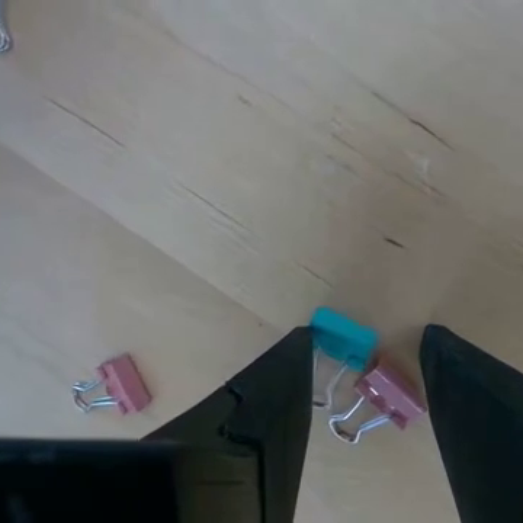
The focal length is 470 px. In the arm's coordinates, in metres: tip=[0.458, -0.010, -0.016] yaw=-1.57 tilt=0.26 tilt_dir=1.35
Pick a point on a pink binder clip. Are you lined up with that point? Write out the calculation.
Pink binder clip: at (390, 395)
Where the gripper would land: (371, 348)
Offset right in the image ≈ 0.006 m
Offset up in the image ≈ -0.003 m
Image right, in the arm's axes = (cos(yaw), sin(yaw)) = (cos(-1.57), sin(-1.57)) = (0.001, -1.000)
Image up, in the arm's axes = (-sin(yaw), cos(yaw)) = (1.000, 0.001)
Move = offset right * image right + offset up * image up = 0.006 * (0.001, -1.000) + (-0.003) * (1.000, 0.001) = (-0.003, -0.006) m
Target = tip + move = (0.458, -0.010) + (-0.003, -0.006) = (0.455, -0.016) m
Length of the move = sqrt((-0.003)^2 + (-0.006)^2) = 0.007 m
Lined up (within 0.02 m)? 0.007 < 0.02, so yes
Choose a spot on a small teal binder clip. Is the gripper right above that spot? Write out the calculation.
Small teal binder clip: at (343, 337)
Where the gripper would land: (371, 348)
Offset right in the image ≈ -0.004 m
Offset up in the image ≈ 0.008 m
Image right, in the arm's axes = (cos(yaw), sin(yaw)) = (cos(-1.57), sin(-1.57)) = (0.001, -1.000)
Image up, in the arm's axes = (-sin(yaw), cos(yaw)) = (1.000, 0.001)
Move = offset right * image right + offset up * image up = -0.004 * (0.001, -1.000) + 0.008 * (1.000, 0.001) = (0.008, 0.004) m
Target = tip + move = (0.458, -0.010) + (0.008, 0.004) = (0.466, -0.006) m
Length of the move = sqrt(0.008^2 + 0.004^2) = 0.009 m
Lined up (within 0.02 m)? 0.009 < 0.02, so yes
